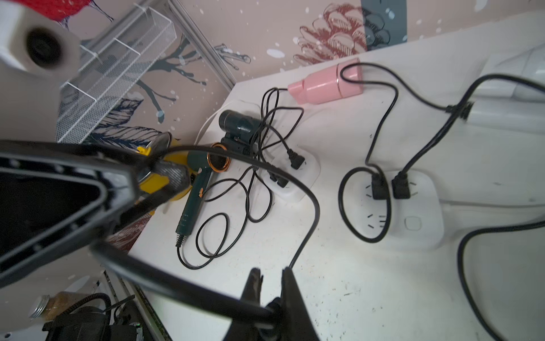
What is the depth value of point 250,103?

25.5 in.

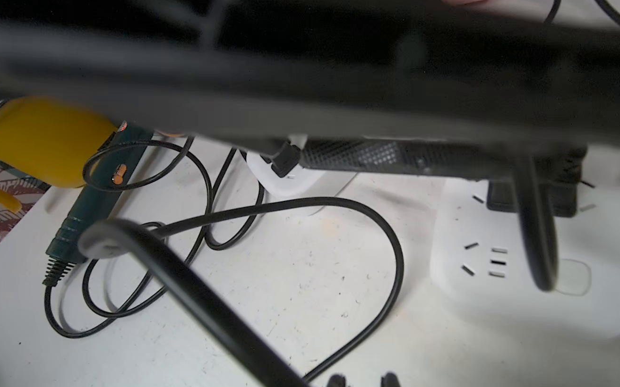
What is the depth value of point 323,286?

9.1 in.

